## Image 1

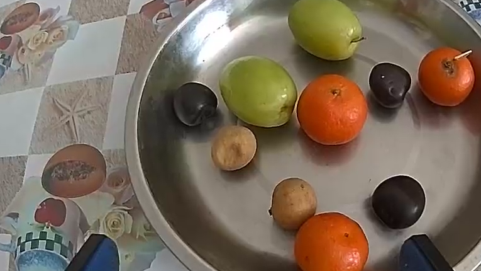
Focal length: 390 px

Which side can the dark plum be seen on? Right.
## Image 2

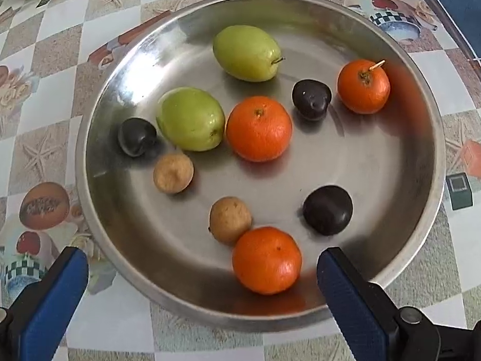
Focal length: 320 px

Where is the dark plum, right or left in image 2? Left.
